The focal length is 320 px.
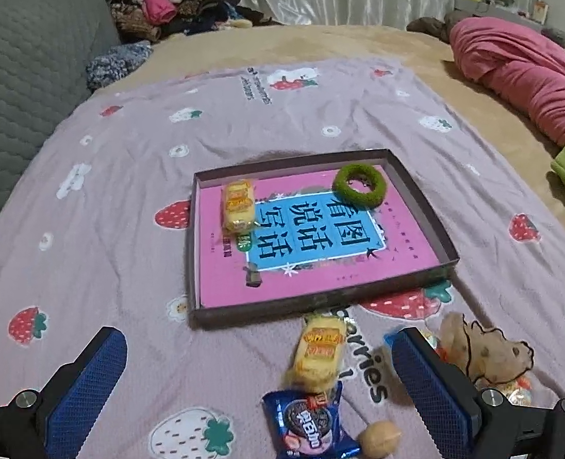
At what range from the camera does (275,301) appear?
1.009 ft

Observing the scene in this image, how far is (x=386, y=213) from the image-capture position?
0.420 meters

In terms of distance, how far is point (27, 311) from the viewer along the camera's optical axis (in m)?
0.303

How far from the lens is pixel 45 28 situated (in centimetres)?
67.5

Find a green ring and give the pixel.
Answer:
(360,186)

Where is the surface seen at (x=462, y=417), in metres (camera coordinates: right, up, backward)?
(0.048, -0.048, -0.063)

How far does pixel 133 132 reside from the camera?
0.591 meters

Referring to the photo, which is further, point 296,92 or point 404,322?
point 296,92

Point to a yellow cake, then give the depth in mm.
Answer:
(316, 351), 263 mm

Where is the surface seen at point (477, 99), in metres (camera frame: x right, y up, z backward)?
(0.551, 0.366, -0.719)

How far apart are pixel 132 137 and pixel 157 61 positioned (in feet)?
2.317

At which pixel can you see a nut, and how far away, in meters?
(378, 440), 0.206 meters

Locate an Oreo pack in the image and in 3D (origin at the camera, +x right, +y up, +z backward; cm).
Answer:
(309, 428), at (2.4, -16.2, -22.3)

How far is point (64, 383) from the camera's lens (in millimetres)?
66

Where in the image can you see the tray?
[422, 204]

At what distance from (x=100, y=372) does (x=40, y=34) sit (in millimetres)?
1143

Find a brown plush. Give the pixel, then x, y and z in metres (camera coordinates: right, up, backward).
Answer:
(486,351), at (0.164, -0.095, -0.202)

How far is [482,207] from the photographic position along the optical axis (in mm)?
415

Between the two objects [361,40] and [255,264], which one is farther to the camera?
[361,40]

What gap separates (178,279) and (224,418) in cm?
17.2

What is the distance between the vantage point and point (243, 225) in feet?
1.272

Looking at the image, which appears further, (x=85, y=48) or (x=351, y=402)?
(x=85, y=48)

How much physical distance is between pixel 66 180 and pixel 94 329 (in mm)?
341
